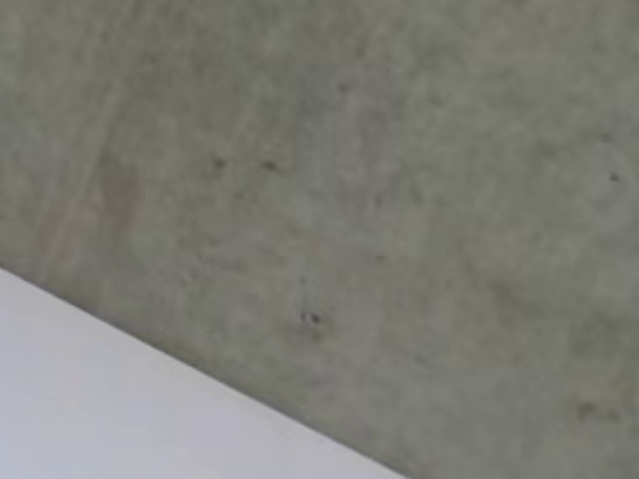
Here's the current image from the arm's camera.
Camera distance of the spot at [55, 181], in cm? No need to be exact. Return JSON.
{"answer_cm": 72}
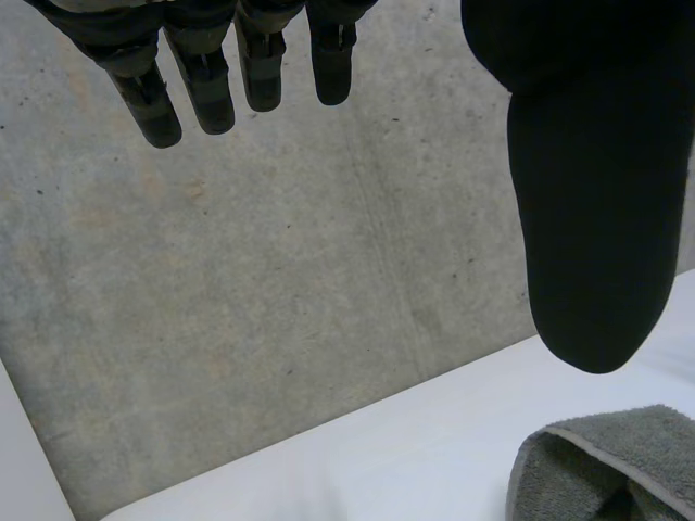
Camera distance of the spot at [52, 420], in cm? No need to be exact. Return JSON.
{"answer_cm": 61}
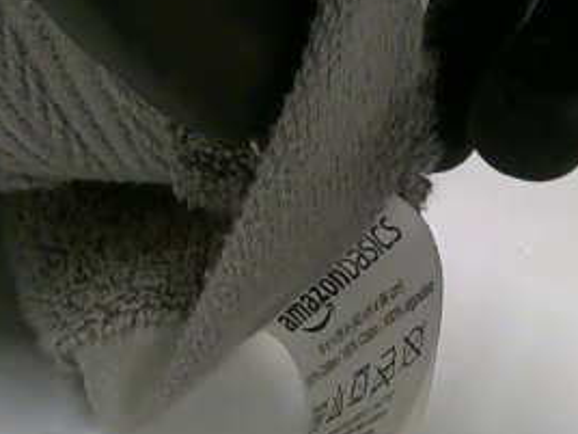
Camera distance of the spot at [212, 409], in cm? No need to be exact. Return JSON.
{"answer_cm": 20}
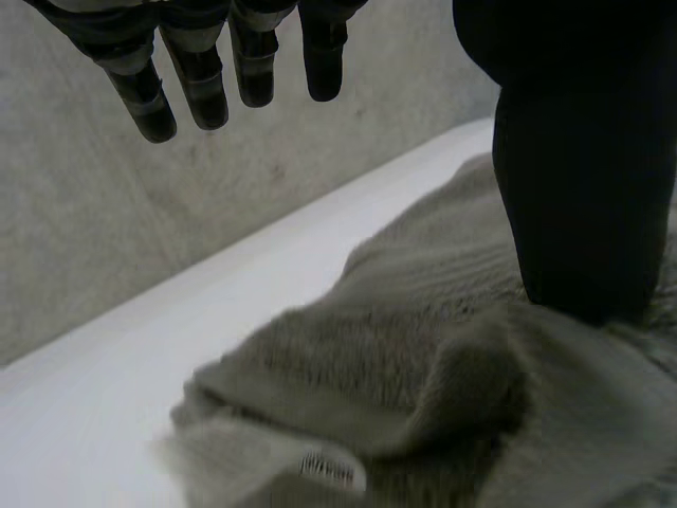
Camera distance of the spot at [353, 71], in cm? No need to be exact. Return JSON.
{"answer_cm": 76}
